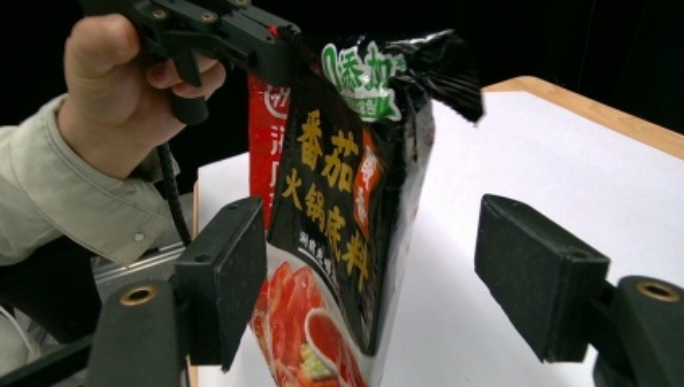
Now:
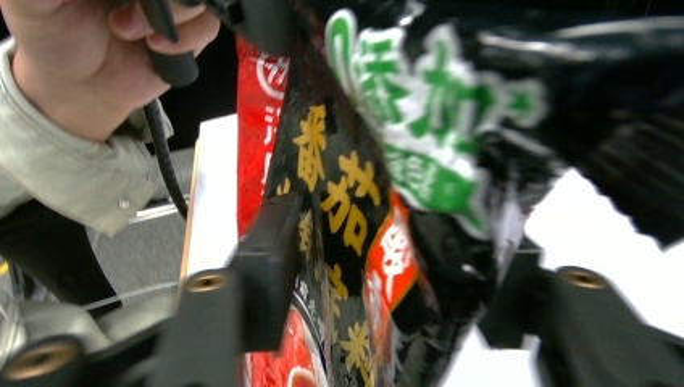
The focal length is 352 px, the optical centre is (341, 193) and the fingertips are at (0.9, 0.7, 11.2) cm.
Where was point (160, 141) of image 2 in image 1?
[170, 179]
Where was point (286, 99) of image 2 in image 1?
[289, 114]
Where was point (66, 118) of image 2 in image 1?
[99, 159]
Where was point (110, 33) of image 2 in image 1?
[144, 85]
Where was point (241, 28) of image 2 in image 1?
[255, 69]
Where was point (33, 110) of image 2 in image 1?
[72, 154]
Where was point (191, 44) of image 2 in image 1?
[204, 90]
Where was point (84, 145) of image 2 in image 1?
[111, 182]
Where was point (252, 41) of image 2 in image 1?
[263, 78]
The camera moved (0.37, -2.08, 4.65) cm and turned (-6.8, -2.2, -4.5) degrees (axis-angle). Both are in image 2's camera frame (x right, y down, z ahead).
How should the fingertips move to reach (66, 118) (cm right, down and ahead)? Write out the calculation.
In image 1: (99, 159)
Lens distortion: small
Without the rotation = (99, 159) rotated by (6.8, 2.2, 4.5) degrees = (118, 99)
Disparity in x = 118 - 66 = 52 px
Pixels from centre = 118 - 341 = -223 px
Depth = (focal length × move right - pixels from centre × move ahead) / disparity = (352 × 0.37 - (-223) × 4.65) / 52 = (130.24 - (-1036.95)) / 52 = 1167.19 / 52 = 22.4 cm
Right of the camera ≈ -17.7 cm
Down from the camera ≈ -4.8 cm
Offset = (right, down, depth) - fingertips = (-17.7, -4.8, 22.4) - (0.9, 0.7, 11.2) = (-18.6, -5.5, 11.2) cm
If I closed now, would that point be between the fingertips? no
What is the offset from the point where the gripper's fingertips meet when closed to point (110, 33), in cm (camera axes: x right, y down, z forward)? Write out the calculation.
In image 1: (144, 85)
Lens distortion: small
Without the rotation = (144, 85) rotated by (6.8, 2.2, 4.5) degrees = (163, 25)
Disparity in x = 163 - 110 = 53 px
Pixels from centre = 163 - 341 = -178 px
Depth = (focal length × move right - pixels from centre × move ahead) / disparity = (352 × 0.37 - (-178) × 4.65) / 53 = (130.24 - (-827.7)) / 53 = 957.94 / 53 = 18.1 cm
Right of the camera = (x - centre x) × depth / focal length = (110 - 341) × 18.1 / 352 = -11.9 cm
Down from the camera = (y - centre y) × depth / focal length = (33 - 193) × 18.1 / 352 = -8.2 cm
Offset = (right, down, depth) - fingertips = (-11.9, -8.2, 18.1) - (0.9, 0.7, 11.2) = (-12.8, -8.9, 6.9) cm
If I closed now, would that point be between the fingertips? no
